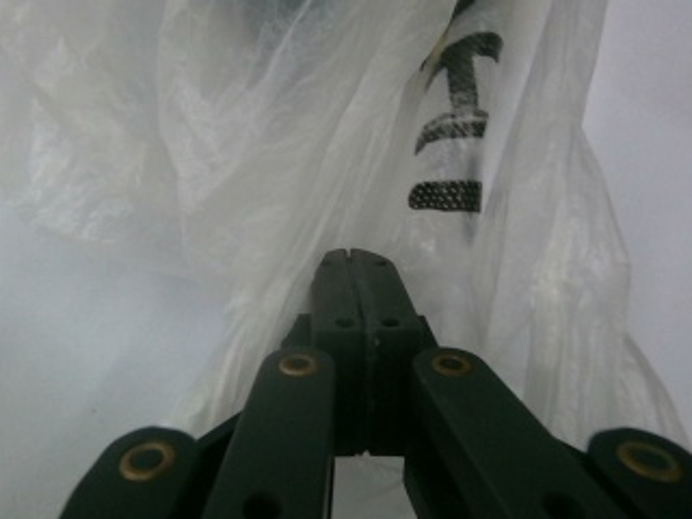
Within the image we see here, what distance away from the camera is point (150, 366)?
0.098 meters

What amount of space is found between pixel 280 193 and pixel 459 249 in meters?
0.042

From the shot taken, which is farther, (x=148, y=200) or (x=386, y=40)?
(x=386, y=40)

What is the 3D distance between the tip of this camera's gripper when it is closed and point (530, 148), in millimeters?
60

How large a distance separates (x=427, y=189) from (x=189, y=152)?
5.6 centimetres

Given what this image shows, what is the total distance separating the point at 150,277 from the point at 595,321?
9.5cm

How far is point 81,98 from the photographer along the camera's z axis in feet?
0.337

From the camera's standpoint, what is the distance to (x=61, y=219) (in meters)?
0.089

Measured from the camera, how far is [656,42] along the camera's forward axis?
0.154 meters

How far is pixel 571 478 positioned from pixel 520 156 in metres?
0.087

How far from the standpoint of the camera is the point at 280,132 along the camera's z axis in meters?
0.112

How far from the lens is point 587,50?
137 millimetres

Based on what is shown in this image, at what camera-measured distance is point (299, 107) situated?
116mm

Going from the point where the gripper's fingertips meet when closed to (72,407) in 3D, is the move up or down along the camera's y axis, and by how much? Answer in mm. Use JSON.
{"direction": "down", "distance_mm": 26}

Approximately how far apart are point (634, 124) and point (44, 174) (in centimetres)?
15.5

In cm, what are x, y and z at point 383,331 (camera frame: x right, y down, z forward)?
(0.6, 1.2, 7.7)

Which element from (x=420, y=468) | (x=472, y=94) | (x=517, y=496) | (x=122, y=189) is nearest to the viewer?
(x=517, y=496)

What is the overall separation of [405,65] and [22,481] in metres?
0.133

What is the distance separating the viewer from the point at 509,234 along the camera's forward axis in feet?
0.373

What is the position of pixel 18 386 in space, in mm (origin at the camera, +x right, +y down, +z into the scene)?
(-75, 29, 101)

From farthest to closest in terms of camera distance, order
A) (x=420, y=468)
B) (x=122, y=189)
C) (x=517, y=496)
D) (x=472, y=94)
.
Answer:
(x=472, y=94)
(x=122, y=189)
(x=420, y=468)
(x=517, y=496)

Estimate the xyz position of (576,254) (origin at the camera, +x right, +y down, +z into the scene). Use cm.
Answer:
(5.2, -0.1, 11.2)

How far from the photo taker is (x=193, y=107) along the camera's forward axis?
11.1cm

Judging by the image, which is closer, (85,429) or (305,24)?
(85,429)

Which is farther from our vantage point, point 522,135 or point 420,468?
point 522,135

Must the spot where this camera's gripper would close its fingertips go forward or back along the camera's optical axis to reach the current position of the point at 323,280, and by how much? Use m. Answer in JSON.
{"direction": "back", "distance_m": 0.022}

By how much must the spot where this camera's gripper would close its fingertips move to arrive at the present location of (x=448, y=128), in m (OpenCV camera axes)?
(0.025, -0.039, 0.002)
